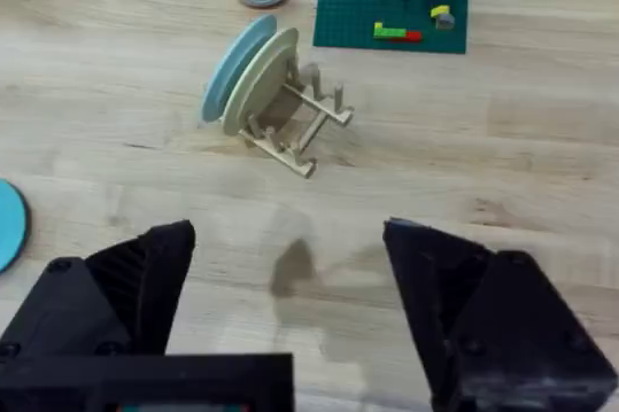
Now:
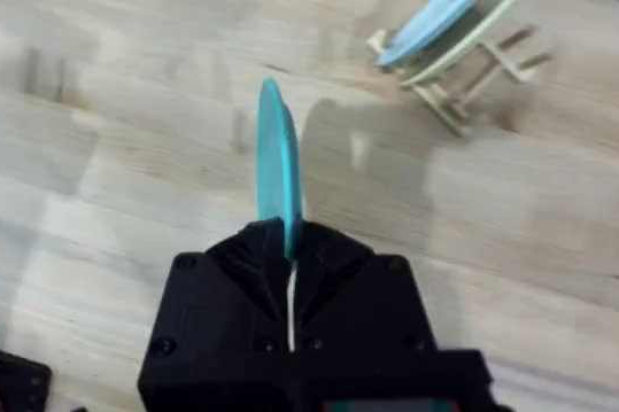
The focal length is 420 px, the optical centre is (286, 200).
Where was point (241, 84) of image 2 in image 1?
[109, 164]
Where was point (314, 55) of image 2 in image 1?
[169, 131]
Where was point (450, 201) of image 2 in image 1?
[310, 238]
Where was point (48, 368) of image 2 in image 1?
out of view
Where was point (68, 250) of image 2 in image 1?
out of view
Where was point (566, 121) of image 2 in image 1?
[395, 149]
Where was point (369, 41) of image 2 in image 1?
hidden
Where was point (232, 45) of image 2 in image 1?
[100, 133]
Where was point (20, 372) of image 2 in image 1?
out of view
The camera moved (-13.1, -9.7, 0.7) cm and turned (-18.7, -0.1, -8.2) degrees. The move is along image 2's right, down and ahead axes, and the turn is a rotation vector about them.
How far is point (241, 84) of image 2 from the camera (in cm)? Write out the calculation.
Match in image 1: (109, 164)
Lens distortion: small
Without the rotation = (109, 164) rotated by (18.7, 0.1, 8.2) degrees = (111, -12)
Shift in x = 111 - 241 = -130 px
Pixels from centre = 111 - 286 = -175 px
Depth = (focal length * move right - pixels from centre * move ahead) / shift = (420 * (-13.1) - (-175) * 0.7) / (-130) = (-5502 - (-122.5)) / (-130) = -5379.5 / (-130) = 41.4 cm
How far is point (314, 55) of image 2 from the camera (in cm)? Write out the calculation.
Match in image 1: (169, 131)
Lens distortion: small
Without the rotation = (169, 131) rotated by (18.7, 0.1, 8.2) degrees = (178, -42)
Shift in x = 178 - 314 = -136 px
Pixels from centre = 178 - 286 = -108 px
Depth = (focal length * move right - pixels from centre * move ahead) / shift = (420 * (-13.1) - (-108) * 0.7) / (-136) = (-5502 - (-75.6)) / (-136) = -5426.4 / (-136) = 39.9 cm
